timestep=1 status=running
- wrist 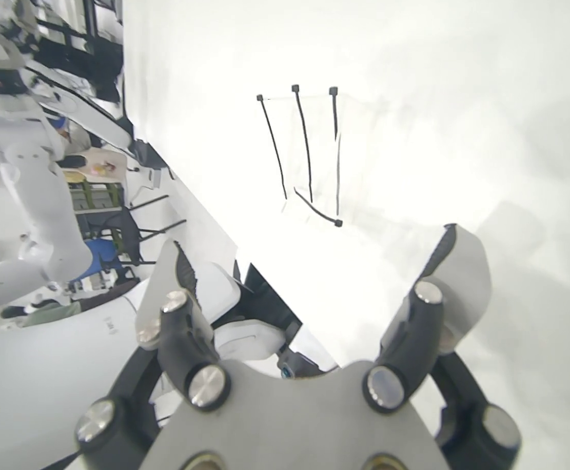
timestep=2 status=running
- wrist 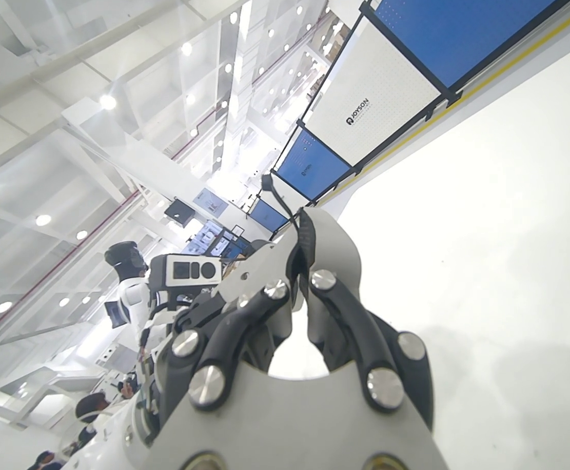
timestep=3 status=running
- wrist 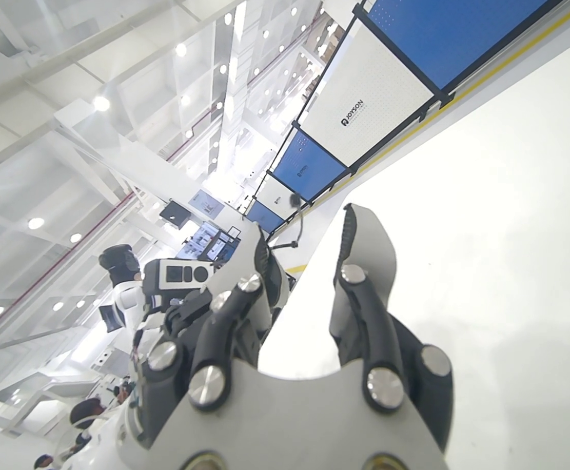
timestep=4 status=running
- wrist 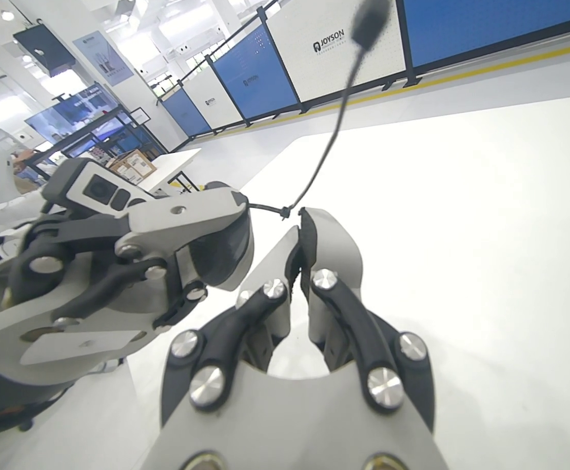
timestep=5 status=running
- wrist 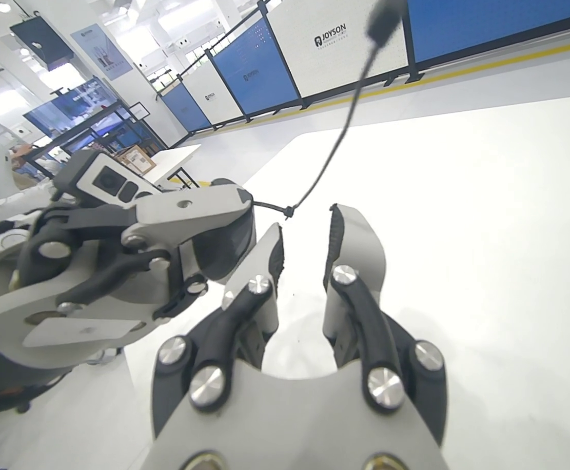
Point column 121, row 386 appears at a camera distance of 130.7 cm.
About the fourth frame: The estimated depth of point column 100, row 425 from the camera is 122.8 cm.
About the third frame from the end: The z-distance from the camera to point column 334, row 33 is 734.9 cm.
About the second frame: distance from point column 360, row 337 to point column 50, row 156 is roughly 772.9 cm
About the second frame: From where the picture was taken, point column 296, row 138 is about 293.7 cm away.
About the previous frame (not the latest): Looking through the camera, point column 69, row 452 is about 122.9 cm away.
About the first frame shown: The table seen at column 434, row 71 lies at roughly 13.5 cm from the camera.
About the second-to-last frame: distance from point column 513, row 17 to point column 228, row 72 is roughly 273.4 cm
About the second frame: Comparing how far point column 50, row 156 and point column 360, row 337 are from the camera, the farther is point column 50, row 156.
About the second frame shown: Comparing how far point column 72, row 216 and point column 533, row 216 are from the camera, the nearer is point column 533, row 216.
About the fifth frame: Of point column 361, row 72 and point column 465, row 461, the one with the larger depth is point column 361, row 72.
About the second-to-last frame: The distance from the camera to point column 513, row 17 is 127.7 cm.
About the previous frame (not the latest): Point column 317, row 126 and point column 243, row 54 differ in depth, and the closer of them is point column 317, row 126.
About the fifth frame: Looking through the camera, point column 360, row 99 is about 199.6 cm away.
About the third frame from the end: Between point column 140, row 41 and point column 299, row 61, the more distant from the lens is point column 299, row 61.
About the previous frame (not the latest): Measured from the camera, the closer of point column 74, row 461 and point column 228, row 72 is point column 74, row 461.
